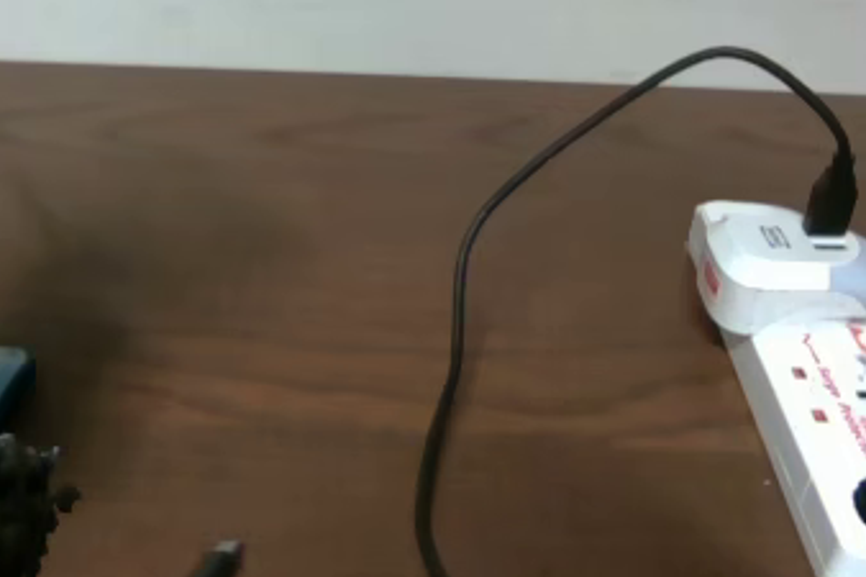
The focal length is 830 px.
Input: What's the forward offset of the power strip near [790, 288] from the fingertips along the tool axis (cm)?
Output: 21 cm.
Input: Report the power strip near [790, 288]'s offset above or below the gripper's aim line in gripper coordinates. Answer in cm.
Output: 9 cm down.
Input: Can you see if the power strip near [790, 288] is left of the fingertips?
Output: Nope.
